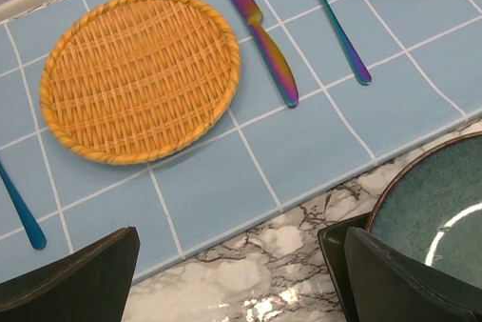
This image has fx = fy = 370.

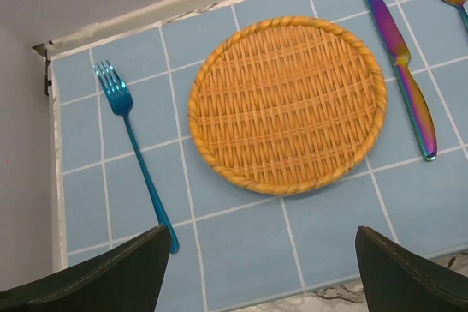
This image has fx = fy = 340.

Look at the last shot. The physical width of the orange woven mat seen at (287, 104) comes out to 0.177 m.
